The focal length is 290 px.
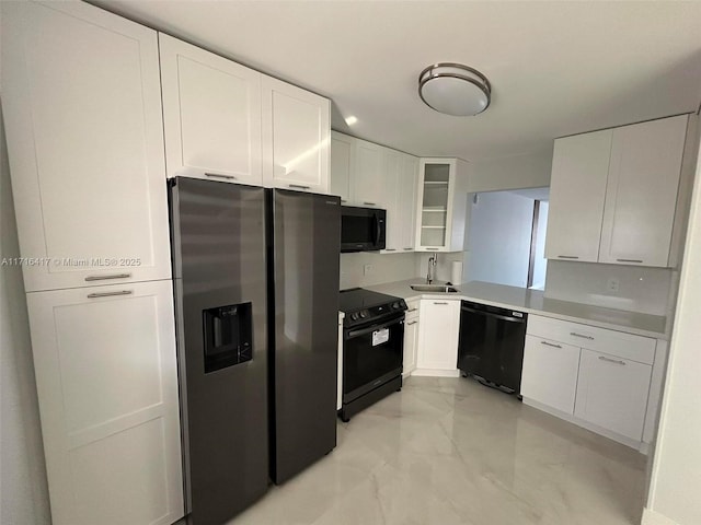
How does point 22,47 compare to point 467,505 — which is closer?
point 22,47

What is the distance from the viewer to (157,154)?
1.33 meters

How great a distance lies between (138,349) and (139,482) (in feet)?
2.11

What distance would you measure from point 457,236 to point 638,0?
8.23 feet

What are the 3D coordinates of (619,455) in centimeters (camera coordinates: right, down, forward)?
(195, 140, 212)

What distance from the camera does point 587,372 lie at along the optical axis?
230 centimetres

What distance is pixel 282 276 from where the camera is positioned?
64.5 inches

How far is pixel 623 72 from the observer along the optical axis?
4.92ft

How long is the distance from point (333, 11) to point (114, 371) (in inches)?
69.0

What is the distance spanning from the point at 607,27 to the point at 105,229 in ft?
7.24

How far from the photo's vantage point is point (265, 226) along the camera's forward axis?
1.58 meters

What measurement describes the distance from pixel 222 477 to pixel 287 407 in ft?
1.45

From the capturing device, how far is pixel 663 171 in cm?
208

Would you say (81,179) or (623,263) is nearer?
(81,179)

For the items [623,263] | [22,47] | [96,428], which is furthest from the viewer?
[623,263]

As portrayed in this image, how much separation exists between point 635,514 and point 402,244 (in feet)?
8.20

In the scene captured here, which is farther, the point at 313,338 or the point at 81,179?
the point at 313,338

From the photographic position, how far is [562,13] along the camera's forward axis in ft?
3.65

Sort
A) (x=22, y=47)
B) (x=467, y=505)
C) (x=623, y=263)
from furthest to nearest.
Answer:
1. (x=623, y=263)
2. (x=467, y=505)
3. (x=22, y=47)

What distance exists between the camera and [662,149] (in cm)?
207

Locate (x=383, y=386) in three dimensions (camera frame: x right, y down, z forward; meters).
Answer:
(0.31, 1.15, 2.70)

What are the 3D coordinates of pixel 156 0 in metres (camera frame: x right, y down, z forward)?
(-0.75, -1.02, 1.13)

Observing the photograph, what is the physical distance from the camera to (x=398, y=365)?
9.23ft
